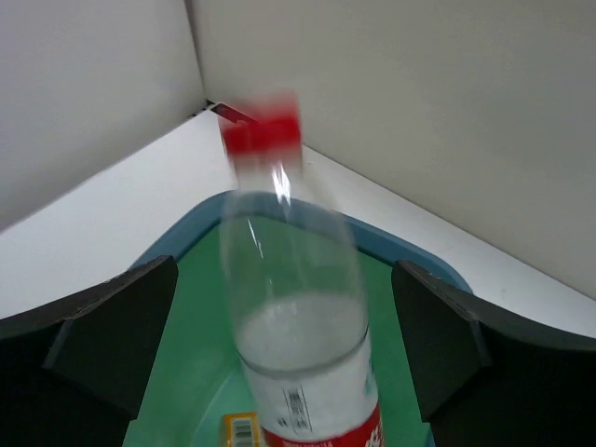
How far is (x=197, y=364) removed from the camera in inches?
14.12

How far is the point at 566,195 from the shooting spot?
0.445 metres

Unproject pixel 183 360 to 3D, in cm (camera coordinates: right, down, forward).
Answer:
(-10.6, 12.2, 33.5)

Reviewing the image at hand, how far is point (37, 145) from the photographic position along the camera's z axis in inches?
22.99

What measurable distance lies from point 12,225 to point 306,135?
528 millimetres

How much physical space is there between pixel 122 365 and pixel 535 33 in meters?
0.454

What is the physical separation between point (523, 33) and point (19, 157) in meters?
0.707

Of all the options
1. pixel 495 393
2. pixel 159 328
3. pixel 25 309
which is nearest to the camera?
pixel 495 393

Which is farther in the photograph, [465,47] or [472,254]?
[472,254]

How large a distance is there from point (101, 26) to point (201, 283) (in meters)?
0.517

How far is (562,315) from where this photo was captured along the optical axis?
0.490 meters

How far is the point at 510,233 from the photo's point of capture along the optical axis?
1.731 ft

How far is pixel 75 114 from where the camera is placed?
24.03 inches

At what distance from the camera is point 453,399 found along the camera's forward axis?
0.297 feet

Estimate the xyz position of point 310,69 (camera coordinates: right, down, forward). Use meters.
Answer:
(0.019, -0.251, 0.571)

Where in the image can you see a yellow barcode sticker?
[240, 431]

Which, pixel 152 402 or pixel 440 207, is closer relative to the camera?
pixel 152 402

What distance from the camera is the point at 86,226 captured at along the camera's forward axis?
23.04 inches
